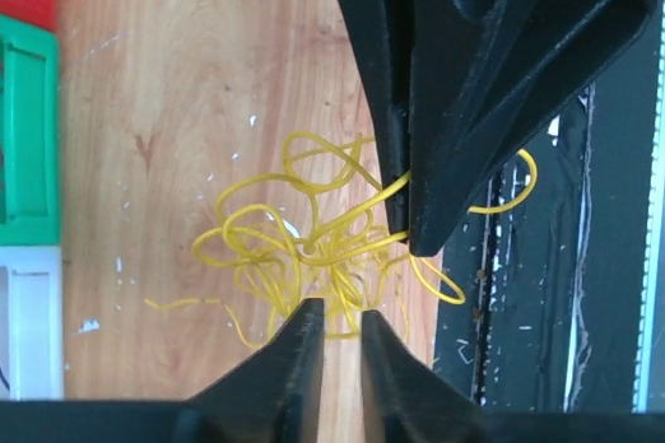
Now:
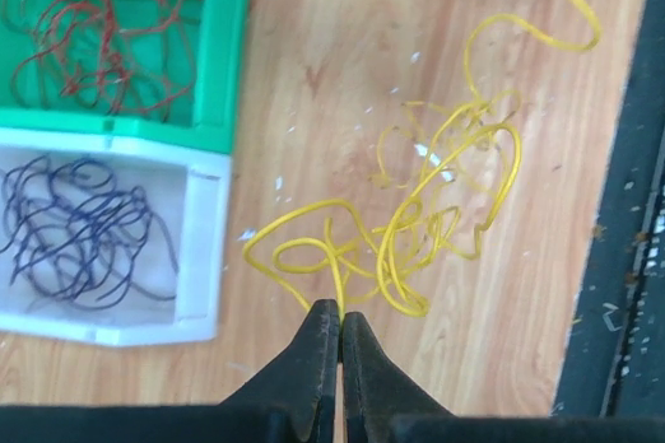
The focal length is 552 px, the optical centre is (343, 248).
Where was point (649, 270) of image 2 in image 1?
[492, 306]
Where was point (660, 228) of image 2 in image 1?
[496, 267]
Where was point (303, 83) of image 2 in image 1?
[134, 153]
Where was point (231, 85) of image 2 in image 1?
[49, 166]
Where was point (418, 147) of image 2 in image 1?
[265, 210]
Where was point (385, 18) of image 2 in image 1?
[217, 81]
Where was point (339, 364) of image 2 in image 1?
on the gripper
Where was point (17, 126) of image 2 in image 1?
out of view
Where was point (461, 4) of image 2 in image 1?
[294, 65]
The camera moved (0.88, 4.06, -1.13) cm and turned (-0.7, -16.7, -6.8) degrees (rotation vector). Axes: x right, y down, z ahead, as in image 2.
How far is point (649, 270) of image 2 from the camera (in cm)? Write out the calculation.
Same point in image 1: (492, 306)
Lens distortion: small
With the camera's turn undone = (492, 306) rotated by (0.7, 16.7, 6.8) degrees = (675, 336)
Shift in y = 336 - 270 = 66 px
Pixels from centre = 336 - 248 = 88 px
Depth = (focal length · move down - pixels from centre · move ahead) / shift = (552 · 4.06 - 88 · (-1.13)) / 66 = (2241.12 - (-99.44)) / 66 = 2340.56 / 66 = 35.5 cm
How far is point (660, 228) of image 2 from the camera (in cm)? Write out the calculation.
Same point in image 1: (496, 267)
Lens distortion: small
With the camera's turn undone = (496, 267) rotated by (0.7, 16.7, 6.8) degrees = (686, 293)
Shift in y = 293 - 228 = 65 px
Pixels from centre = 293 - 248 = 45 px
Depth = (focal length · move down - pixels from centre · move ahead) / shift = (552 · 4.06 - 45 · (-1.13)) / 65 = (2241.12 - (-50.85)) / 65 = 2291.97 / 65 = 35.3 cm
